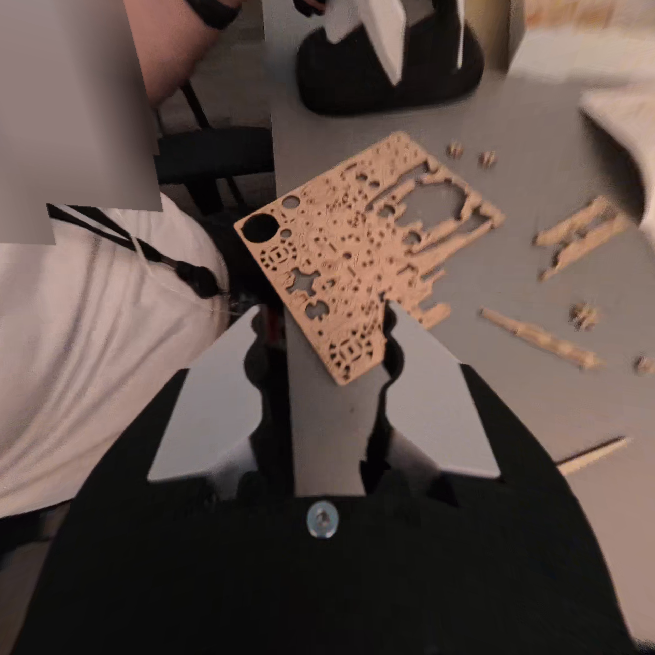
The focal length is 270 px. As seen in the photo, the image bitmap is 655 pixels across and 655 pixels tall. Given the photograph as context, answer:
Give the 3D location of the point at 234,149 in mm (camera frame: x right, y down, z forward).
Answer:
(-142, -270, 417)

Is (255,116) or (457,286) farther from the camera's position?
(255,116)

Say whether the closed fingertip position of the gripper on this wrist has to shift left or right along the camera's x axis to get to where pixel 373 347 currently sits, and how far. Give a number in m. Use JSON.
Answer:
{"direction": "right", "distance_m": 0.033}

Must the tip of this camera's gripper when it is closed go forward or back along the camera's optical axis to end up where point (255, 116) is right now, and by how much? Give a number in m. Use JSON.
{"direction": "forward", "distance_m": 1.188}

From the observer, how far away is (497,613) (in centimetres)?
4.0

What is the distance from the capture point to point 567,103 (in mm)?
262

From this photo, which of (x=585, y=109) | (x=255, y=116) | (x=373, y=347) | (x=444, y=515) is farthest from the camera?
(x=255, y=116)

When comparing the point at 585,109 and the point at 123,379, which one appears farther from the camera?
the point at 585,109

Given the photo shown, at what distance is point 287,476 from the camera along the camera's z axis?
20.2 cm

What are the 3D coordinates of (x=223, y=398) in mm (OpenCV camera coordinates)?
(-30, 21, 79)

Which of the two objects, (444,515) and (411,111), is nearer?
(444,515)

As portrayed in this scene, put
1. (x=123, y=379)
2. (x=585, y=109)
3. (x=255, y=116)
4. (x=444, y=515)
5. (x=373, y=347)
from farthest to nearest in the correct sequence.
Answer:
(x=255, y=116), (x=585, y=109), (x=123, y=379), (x=373, y=347), (x=444, y=515)

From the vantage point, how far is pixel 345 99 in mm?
263

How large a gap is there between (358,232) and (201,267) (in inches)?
6.08

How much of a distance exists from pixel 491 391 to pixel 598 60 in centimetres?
37.8

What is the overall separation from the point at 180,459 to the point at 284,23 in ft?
1.588

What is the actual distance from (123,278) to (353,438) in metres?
0.209

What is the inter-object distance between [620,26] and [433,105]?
0.228 m

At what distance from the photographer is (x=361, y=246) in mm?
221

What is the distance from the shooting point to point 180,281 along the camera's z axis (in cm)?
25.0

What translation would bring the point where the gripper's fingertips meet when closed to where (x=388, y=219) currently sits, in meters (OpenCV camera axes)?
(0.052, -0.076, 0.074)

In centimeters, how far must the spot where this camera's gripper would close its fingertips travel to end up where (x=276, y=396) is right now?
12.8

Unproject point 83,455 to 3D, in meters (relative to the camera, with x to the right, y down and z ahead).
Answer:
(-0.195, 0.102, 0.219)

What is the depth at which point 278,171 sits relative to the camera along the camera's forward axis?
256 millimetres

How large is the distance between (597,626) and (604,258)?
257 millimetres

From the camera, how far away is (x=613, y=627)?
0.041 meters

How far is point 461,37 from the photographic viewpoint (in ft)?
0.595
